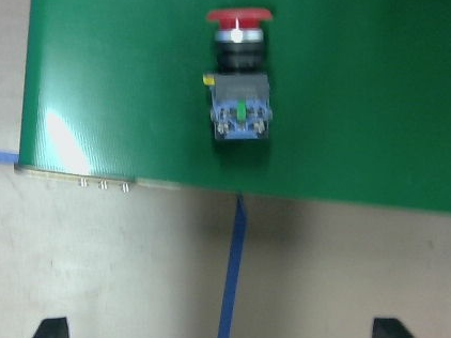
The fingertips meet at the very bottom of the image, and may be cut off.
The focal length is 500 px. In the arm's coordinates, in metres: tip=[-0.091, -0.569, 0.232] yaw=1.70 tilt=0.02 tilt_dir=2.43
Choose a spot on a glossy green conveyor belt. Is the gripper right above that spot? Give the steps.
Glossy green conveyor belt: pixel (399, 77)
Spot straight below the gripper: (199, 190)
Offset right in the picture ~ 0.131 m
Offset up in the picture ~ 0.086 m
Picture right, in the arm's axes = (cos(yaw), sin(yaw)) = (cos(1.70), sin(1.70)) = (-0.129, 0.992)
Picture up, in the arm's axes = (-sin(yaw), cos(yaw)) = (-0.992, -0.129)
Move = offset right * picture right + offset up * picture up = 0.131 * (-0.129, 0.992) + 0.086 * (-0.992, -0.129) = (-0.102, 0.119) m
Goal = tip + move = (-0.091, -0.569) + (-0.102, 0.119) = (-0.193, -0.450) m
Distance to move = sqrt((-0.102)**2 + 0.119**2) = 0.157 m
Lined up (within 0.02 m)? 0.157 >= 0.02, so no
